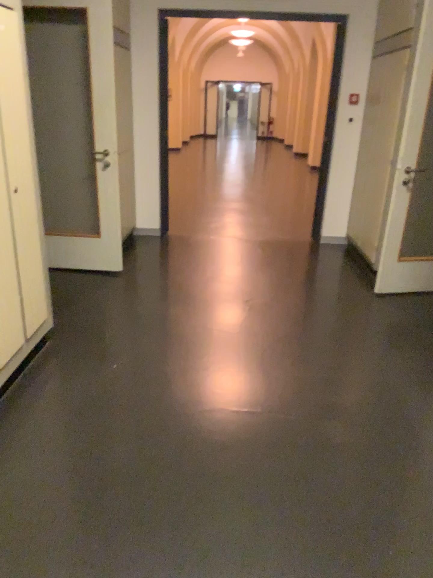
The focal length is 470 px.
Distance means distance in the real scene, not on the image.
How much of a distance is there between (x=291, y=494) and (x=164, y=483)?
19.5 inches

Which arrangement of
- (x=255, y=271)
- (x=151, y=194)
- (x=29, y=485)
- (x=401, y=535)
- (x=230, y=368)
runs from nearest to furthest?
(x=401, y=535)
(x=29, y=485)
(x=230, y=368)
(x=255, y=271)
(x=151, y=194)

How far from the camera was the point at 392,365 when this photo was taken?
2801mm

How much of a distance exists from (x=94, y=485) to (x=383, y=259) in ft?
9.10

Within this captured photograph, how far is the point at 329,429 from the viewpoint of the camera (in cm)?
223

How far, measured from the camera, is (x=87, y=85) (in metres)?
3.61

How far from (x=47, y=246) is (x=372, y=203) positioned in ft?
9.45

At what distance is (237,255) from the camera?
4.63 metres

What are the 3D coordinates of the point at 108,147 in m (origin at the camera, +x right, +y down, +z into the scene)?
(-0.85, -1.08, 3.76)

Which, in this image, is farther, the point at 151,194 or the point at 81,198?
the point at 151,194

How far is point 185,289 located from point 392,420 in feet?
6.46

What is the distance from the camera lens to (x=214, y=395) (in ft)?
8.07

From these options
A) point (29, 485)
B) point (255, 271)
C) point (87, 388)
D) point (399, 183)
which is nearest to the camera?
point (29, 485)

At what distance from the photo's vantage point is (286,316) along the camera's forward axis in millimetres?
3416

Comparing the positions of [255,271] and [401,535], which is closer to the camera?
[401,535]

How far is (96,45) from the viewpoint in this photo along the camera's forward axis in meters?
3.49

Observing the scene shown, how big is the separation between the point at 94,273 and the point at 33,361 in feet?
4.81

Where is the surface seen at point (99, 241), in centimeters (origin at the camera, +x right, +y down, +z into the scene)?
(-99, -35, 400)

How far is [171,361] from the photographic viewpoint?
277 cm

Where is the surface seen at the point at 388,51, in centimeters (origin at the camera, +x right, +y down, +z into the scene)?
(146, -195, 399)

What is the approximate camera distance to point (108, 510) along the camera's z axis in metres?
1.73

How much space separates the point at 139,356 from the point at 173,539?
1.29 metres

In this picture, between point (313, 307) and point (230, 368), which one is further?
point (313, 307)
